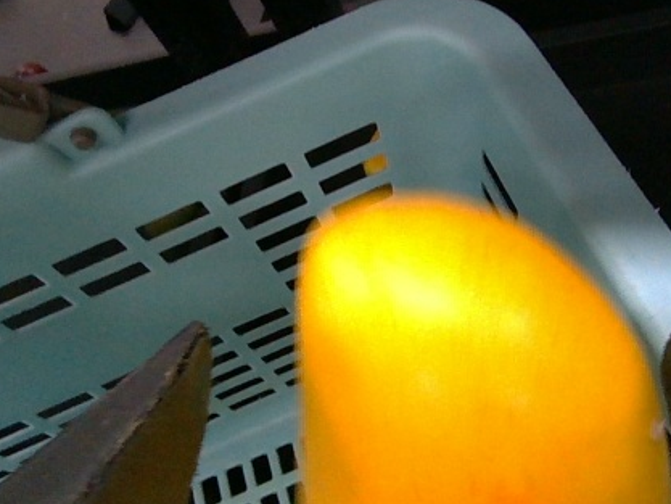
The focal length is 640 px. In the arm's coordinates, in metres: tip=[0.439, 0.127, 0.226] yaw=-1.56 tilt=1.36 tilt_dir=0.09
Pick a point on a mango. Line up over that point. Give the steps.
Mango: at (480, 408)
Spot straight below the gripper: (433, 349)
Error right in the picture: about 0.007 m
Error up in the picture: about -0.013 m
Picture right, in the arm's axes = (cos(yaw), sin(yaw)) = (cos(-1.56), sin(-1.56)) = (0.011, -1.000)
Picture up, in the arm's axes = (-sin(yaw), cos(yaw)) = (1.000, 0.011)
Move = error right * picture right + error up * picture up = 0.007 * (0.011, -1.000) + (-0.013) * (1.000, 0.011) = (-0.013, -0.007) m
Target = tip + move = (0.439, 0.127) + (-0.013, -0.007) = (0.426, 0.120) m
Length of the move = sqrt((-0.013)^2 + (-0.007)^2) = 0.015 m
Lined up before moving (within 0.02 m)? 0.015 < 0.02, so yes
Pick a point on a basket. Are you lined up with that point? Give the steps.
Basket: at (269, 116)
Spot straight below the gripper: (433, 349)
Error right in the picture: about -0.049 m
Error up in the picture: about 0.101 m
Picture right, in the arm's axes = (cos(yaw), sin(yaw)) = (cos(-1.56), sin(-1.56)) = (0.011, -1.000)
Picture up, in the arm's axes = (-sin(yaw), cos(yaw)) = (1.000, 0.011)
Move = error right * picture right + error up * picture up = -0.049 * (0.011, -1.000) + 0.101 * (1.000, 0.011) = (0.100, 0.050) m
Target = tip + move = (0.439, 0.127) + (0.100, 0.050) = (0.539, 0.177) m
Length of the move = sqrt(0.100^2 + 0.050^2) = 0.112 m
Lined up (within 0.02 m)? 0.112 >= 0.02, so no
